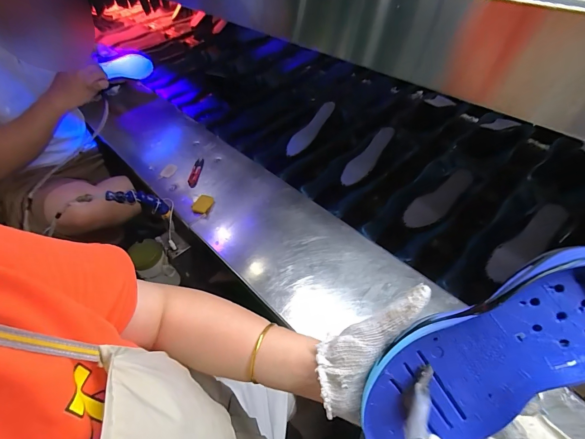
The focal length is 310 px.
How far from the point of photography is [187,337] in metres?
0.309

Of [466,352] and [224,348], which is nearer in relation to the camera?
[466,352]

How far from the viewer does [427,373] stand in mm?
250

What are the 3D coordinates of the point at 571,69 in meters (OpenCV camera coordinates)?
(0.484, -0.259, 0.536)

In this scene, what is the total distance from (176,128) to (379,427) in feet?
3.048

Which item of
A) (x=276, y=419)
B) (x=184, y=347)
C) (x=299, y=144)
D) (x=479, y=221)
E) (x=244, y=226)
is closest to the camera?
(x=184, y=347)

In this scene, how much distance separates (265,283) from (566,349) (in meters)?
0.438

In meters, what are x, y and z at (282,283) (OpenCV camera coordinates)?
(-0.019, 0.120, 0.578)

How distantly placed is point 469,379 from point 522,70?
0.610 meters

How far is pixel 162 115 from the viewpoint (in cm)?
100.2

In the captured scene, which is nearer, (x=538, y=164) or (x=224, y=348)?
(x=224, y=348)

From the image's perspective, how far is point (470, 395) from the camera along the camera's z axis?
0.811 ft

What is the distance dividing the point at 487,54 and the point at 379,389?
0.669 metres

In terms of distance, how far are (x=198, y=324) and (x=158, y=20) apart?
6.322 feet

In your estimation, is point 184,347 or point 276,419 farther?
point 276,419

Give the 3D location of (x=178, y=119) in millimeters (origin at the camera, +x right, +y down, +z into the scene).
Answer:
(-363, -320, 989)

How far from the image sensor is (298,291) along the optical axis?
568 mm

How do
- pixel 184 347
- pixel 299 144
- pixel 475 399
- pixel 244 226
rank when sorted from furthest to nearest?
pixel 299 144 → pixel 244 226 → pixel 184 347 → pixel 475 399

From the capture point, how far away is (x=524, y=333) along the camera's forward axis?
0.760ft

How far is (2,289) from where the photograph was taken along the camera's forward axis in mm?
165

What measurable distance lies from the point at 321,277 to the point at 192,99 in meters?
0.874

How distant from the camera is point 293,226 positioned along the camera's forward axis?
25.96 inches

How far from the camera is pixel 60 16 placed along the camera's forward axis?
2.631ft
